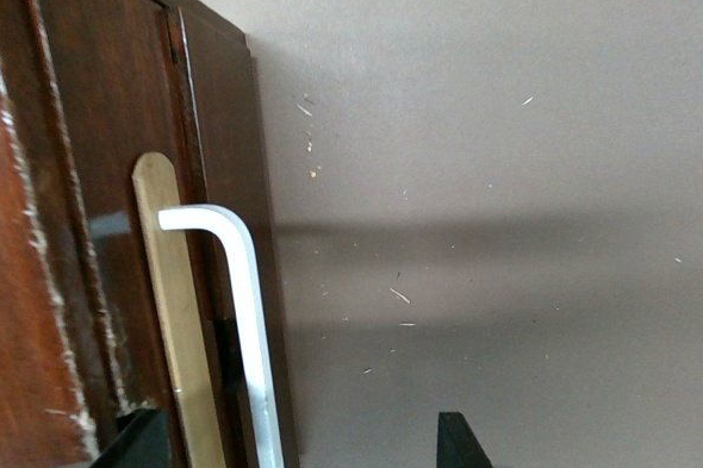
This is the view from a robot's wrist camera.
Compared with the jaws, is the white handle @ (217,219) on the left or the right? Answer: I'd say left.
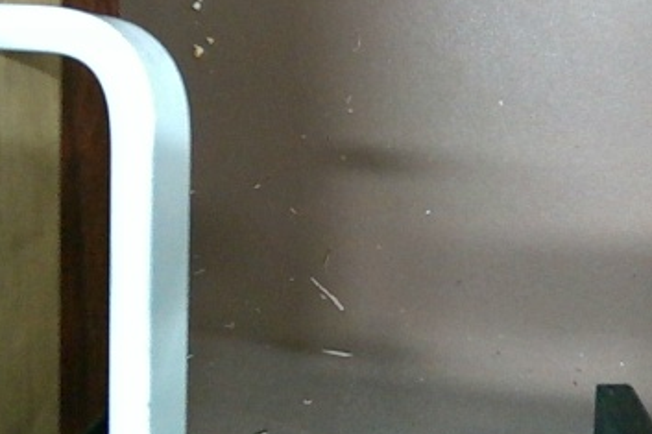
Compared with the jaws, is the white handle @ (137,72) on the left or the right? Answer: I'd say left.
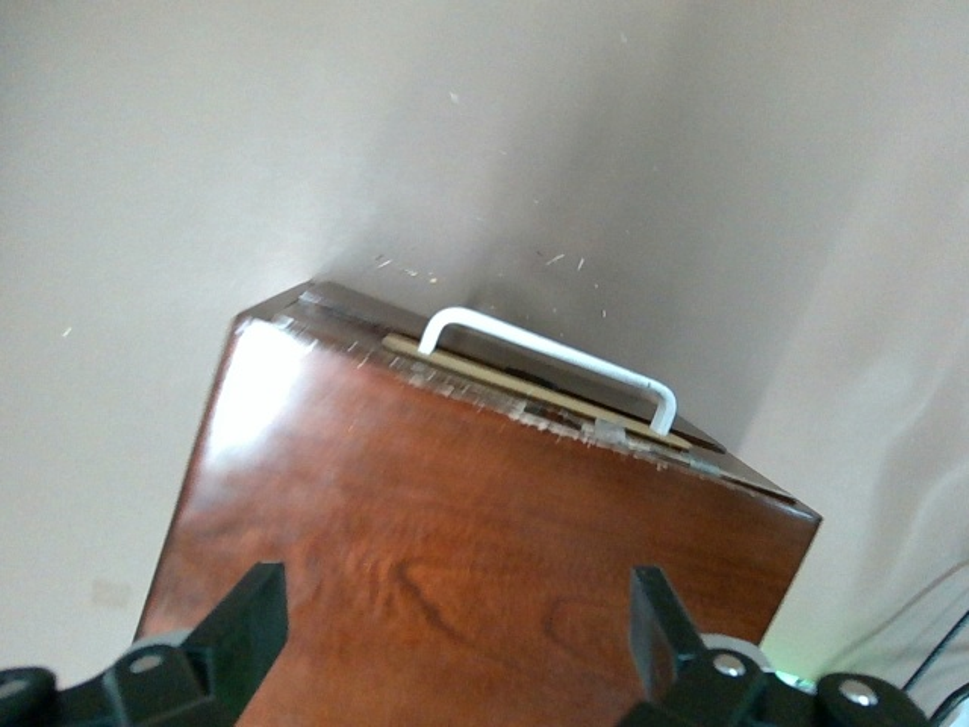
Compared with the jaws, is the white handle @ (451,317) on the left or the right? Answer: I'd say left.
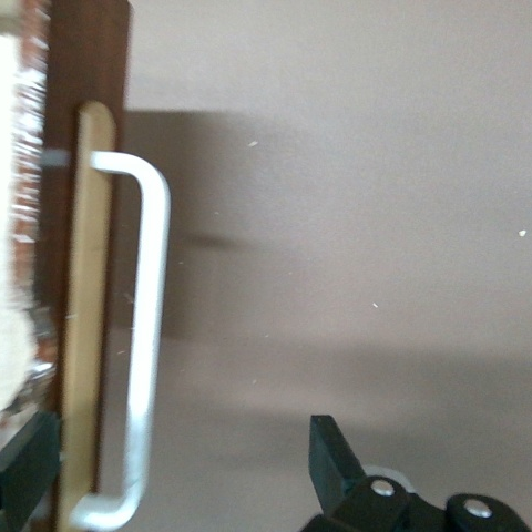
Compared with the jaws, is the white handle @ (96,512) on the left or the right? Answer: I'd say left.
